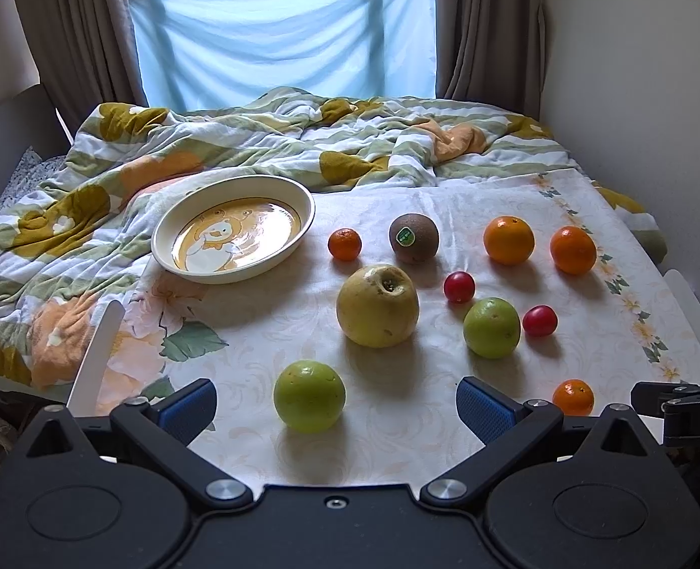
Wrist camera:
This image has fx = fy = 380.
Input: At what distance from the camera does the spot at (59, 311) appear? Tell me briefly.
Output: The spot at (59, 311) sits 612 mm from the camera.
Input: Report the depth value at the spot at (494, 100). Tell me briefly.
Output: The spot at (494, 100) sits 1377 mm from the camera.
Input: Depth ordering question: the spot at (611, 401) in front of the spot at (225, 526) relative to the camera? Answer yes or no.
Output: No.
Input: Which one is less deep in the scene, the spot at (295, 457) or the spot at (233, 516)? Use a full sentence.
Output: Between the spot at (233, 516) and the spot at (295, 457), the nearer to the camera turns out to be the spot at (233, 516).
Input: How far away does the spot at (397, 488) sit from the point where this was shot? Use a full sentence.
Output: The distance between the camera and the spot at (397, 488) comes out to 62 mm.
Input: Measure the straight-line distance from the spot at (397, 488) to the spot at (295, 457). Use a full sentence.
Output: The vector from the spot at (397, 488) to the spot at (295, 457) has a length of 214 mm.
